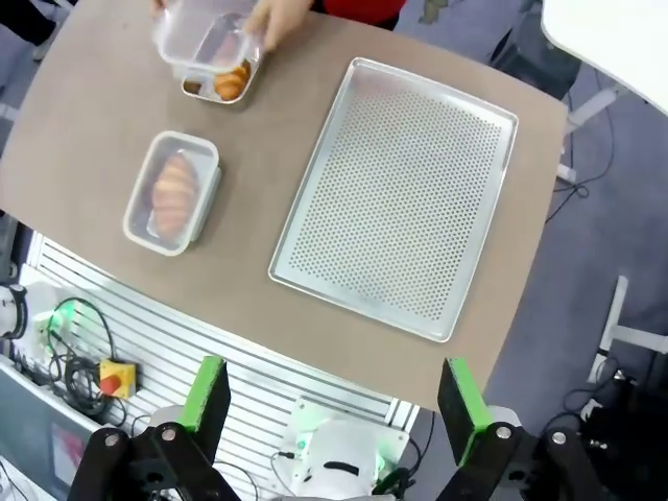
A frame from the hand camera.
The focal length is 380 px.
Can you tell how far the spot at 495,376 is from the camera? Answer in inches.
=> 56.4
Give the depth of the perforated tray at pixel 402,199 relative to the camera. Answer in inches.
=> 23.3
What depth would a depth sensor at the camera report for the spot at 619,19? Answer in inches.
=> 22.4
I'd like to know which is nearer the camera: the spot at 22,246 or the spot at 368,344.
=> spot at 368,344
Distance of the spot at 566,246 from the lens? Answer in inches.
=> 55.8
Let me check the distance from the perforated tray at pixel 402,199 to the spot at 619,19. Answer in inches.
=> 28.9
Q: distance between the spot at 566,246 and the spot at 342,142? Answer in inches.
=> 50.6
